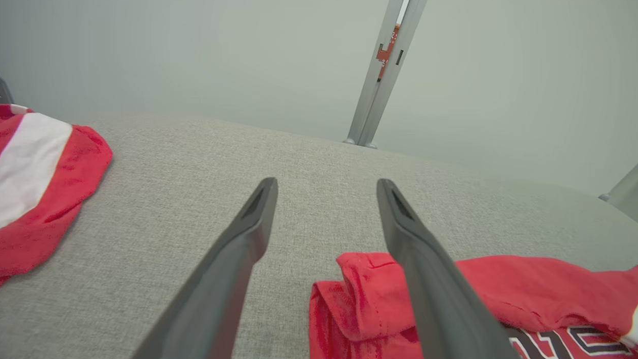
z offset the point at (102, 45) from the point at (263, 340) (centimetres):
41
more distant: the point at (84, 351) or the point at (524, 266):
point at (524, 266)
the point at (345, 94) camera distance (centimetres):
66
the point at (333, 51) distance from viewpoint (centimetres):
60
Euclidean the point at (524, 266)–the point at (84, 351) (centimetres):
34
